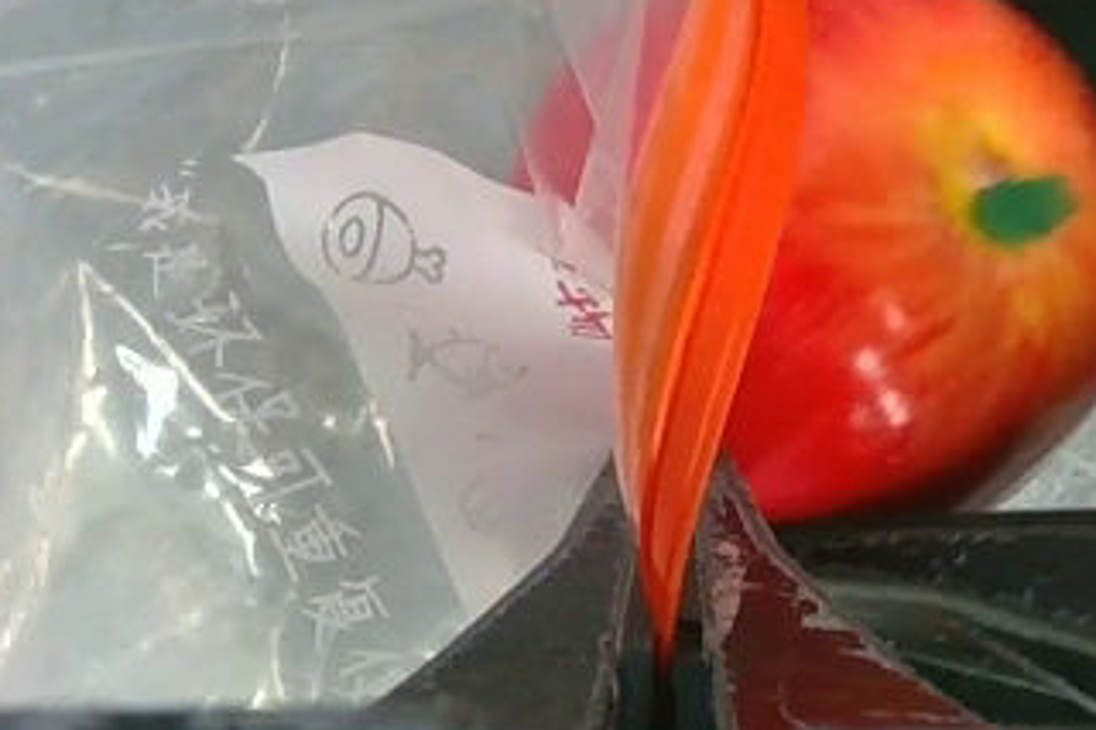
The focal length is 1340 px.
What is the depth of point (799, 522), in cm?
15.2
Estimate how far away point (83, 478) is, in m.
0.305
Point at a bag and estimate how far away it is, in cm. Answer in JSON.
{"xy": [77, 320], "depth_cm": 30.3}
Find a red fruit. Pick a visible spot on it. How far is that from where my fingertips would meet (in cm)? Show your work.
Where the fingertips would meet: pixel (667, 455), depth ≈ 14.9 cm
Red fruit: pixel (947, 310), depth ≈ 14.1 cm
Forward = object depth − fingertip depth = 14.1 − 14.9 = -0.8 cm
Right of the fingertips ≈ 3.0 cm
Down from the fingertips ≈ -1.6 cm
Straight-line distance = √(forward² + right² + down²) = √((-0.8)² + 3.0² + (-1.6)²) = 3.5 cm
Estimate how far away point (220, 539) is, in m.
0.314
